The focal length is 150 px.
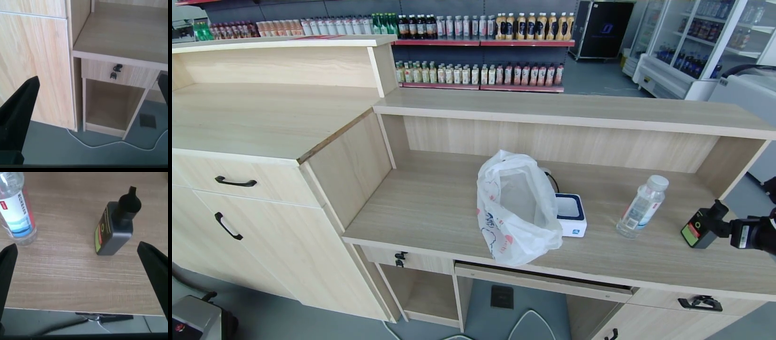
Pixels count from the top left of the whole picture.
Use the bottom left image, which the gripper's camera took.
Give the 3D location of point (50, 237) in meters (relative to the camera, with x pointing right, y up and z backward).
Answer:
(-0.073, 0.039, -0.320)

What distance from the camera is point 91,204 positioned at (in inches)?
14.50

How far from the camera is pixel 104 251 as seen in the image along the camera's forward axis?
0.30 m

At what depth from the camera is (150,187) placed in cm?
42.3

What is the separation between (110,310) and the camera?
0.962 feet

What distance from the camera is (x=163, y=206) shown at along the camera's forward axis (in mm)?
409

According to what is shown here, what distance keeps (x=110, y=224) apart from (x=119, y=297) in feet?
0.49

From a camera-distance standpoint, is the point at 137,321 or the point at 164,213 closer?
the point at 164,213

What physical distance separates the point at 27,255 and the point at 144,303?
0.25 m

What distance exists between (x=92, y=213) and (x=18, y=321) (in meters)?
0.83

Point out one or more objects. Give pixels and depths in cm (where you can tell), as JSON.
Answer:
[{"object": "small black bottle", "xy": [114, 231], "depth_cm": 23.3}, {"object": "clear water bottle", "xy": [11, 204]}]

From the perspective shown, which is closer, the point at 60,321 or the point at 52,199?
the point at 52,199

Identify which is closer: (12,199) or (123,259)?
(12,199)

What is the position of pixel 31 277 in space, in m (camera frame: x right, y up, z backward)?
(-0.102, -0.042, -0.285)

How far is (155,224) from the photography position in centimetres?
38.5

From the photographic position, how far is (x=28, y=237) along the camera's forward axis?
0.885 ft

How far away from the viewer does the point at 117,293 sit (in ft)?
1.01

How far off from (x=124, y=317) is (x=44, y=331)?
1.698ft
